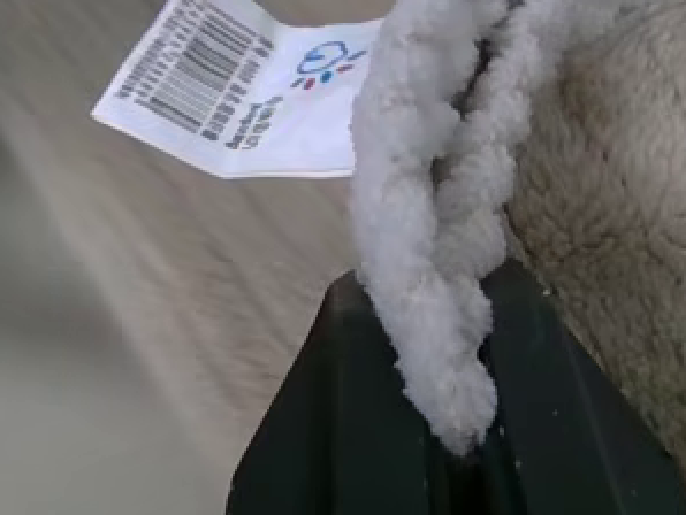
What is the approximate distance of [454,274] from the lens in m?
0.072

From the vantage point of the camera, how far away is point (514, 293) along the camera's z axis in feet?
0.242

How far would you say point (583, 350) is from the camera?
0.070 m

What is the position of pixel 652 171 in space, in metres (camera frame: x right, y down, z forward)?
(0.034, -0.010, 0.100)

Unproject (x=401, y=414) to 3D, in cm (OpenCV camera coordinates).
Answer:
(0.4, 1.1, 6.5)

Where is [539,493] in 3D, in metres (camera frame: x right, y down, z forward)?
(0.013, 0.016, 0.061)

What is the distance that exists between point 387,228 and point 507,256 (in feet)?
0.039

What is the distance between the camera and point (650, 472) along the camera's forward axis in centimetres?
6.4

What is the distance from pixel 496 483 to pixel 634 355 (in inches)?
1.47

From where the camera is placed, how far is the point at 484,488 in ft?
0.209

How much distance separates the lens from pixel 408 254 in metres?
0.070

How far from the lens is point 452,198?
0.076 m

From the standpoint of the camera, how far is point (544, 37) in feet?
0.277

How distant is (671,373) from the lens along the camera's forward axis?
0.305 ft
